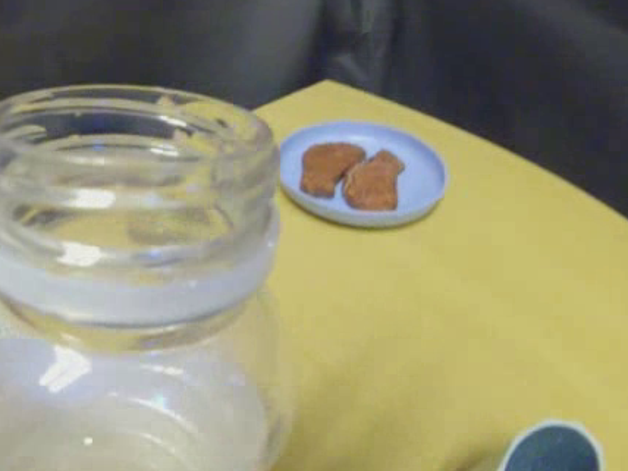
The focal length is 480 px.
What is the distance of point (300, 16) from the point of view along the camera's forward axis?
76.1 cm

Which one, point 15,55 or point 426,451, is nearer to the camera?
point 426,451

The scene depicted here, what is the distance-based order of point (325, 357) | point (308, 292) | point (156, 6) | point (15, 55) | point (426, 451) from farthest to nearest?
1. point (156, 6)
2. point (15, 55)
3. point (308, 292)
4. point (325, 357)
5. point (426, 451)

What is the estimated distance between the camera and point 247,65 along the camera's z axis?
2.401 ft

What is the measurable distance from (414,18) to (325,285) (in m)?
0.840

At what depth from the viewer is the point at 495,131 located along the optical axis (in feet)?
3.330

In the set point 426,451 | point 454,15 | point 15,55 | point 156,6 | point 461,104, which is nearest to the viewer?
point 426,451

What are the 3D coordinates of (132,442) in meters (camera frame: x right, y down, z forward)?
(-0.027, 0.038, 0.067)

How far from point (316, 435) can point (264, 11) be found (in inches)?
27.41

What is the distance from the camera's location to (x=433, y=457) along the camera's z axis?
0.933ft

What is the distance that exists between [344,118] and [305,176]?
0.217 metres

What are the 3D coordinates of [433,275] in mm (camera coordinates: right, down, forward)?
(110, 37, 424)

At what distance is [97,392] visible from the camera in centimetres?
6.5

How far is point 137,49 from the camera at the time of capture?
0.587 meters

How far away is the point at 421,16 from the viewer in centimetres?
94.5

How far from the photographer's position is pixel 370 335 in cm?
36.6

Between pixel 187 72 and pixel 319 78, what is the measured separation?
0.918ft

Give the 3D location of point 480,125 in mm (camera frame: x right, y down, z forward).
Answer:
(403, -278, 1032)

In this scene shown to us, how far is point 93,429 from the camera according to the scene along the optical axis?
6.4 centimetres

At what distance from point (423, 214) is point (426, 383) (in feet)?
0.708

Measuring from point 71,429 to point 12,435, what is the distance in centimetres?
1.0

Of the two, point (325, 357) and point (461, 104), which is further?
point (461, 104)

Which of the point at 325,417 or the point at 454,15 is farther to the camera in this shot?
the point at 454,15
